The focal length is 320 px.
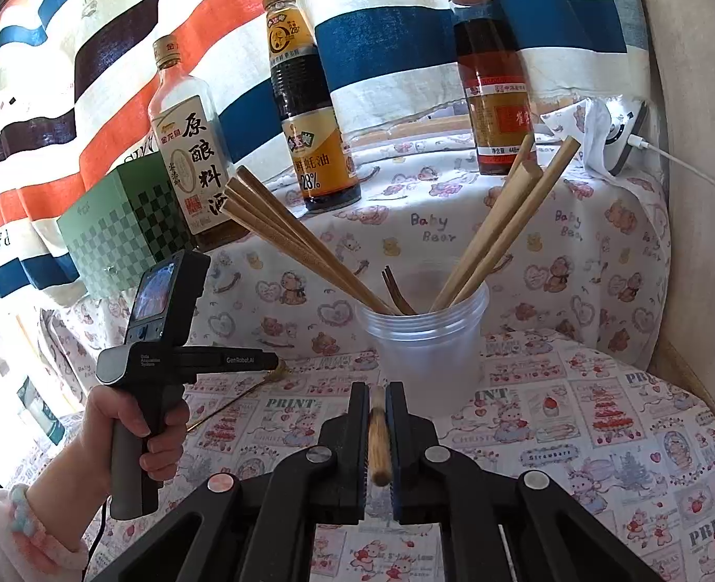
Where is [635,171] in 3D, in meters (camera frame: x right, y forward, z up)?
(0.280, 0.217, 0.129)

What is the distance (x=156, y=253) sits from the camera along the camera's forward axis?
0.970ft

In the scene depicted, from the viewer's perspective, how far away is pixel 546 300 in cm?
28.0

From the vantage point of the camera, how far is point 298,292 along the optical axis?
0.317 m

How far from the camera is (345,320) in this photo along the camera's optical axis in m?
0.326

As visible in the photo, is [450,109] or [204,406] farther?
[450,109]

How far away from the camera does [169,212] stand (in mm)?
320

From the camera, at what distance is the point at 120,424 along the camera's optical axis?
16.2cm

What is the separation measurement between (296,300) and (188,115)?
0.227 m

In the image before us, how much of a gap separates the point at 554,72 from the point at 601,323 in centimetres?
26.7

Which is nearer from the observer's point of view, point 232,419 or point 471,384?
point 471,384

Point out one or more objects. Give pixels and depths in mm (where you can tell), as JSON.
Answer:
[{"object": "spoon", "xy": [279, 371]}, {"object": "wooden chopstick", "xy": [379, 442], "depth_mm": 86}, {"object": "white charger", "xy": [639, 142]}, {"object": "pale wall", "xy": [714, 217]}, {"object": "green checkered box", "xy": [126, 228], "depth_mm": 276}, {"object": "clear plastic cup", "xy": [428, 353]}]

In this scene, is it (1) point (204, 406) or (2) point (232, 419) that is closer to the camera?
(2) point (232, 419)

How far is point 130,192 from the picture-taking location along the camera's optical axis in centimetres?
26.0

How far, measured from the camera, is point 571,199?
22.8 centimetres

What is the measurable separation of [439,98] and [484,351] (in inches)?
9.79

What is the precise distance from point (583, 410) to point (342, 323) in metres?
0.244

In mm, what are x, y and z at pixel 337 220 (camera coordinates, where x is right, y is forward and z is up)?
(-18, 278, 63)
